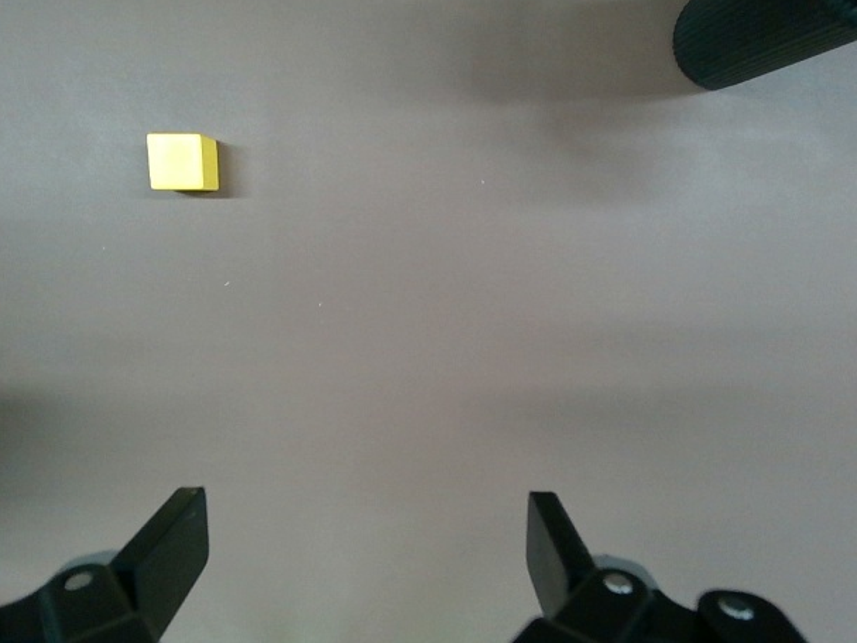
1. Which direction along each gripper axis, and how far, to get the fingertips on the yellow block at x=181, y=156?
Left 7.5in, up 6.1in, forward 13.8in.
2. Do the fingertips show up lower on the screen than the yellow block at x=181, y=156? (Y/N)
Y.
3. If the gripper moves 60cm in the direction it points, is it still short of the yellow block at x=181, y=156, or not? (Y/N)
N.
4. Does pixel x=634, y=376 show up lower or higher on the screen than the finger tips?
Higher.
